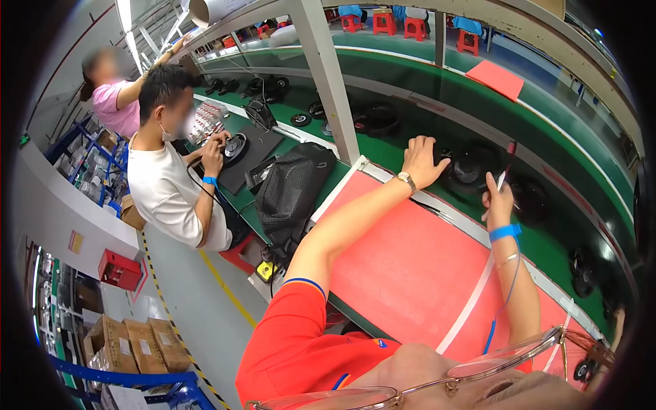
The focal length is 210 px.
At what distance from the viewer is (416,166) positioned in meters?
0.395

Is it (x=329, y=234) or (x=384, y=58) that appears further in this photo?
(x=384, y=58)

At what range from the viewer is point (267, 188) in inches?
17.97

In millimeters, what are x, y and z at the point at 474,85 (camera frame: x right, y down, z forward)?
(634, -556, 644)

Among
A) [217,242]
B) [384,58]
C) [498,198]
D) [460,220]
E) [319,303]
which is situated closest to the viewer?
[319,303]

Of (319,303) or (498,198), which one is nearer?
(319,303)

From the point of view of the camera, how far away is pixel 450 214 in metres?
0.427

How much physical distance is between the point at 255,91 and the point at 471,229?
1.124m

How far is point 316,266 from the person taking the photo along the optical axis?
32.1cm

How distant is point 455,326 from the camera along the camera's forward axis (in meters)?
0.315

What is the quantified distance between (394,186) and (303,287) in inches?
9.39

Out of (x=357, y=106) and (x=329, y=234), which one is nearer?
(x=329, y=234)

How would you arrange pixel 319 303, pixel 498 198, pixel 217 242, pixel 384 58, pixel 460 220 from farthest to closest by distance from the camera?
pixel 384 58 > pixel 217 242 > pixel 460 220 > pixel 498 198 > pixel 319 303

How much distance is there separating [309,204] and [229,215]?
447 millimetres

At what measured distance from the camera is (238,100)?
100.4cm

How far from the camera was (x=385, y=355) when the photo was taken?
0.245 meters

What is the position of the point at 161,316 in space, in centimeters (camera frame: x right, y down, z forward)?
(-155.6, 97.5, 124.9)

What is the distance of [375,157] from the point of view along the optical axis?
0.553 meters

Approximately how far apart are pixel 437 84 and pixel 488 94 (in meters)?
0.283

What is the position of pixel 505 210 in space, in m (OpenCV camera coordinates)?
(0.334, 0.001, 0.299)

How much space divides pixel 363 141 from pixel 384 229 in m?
0.278

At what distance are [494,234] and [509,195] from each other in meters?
0.087

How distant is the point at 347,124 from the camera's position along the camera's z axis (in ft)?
1.455
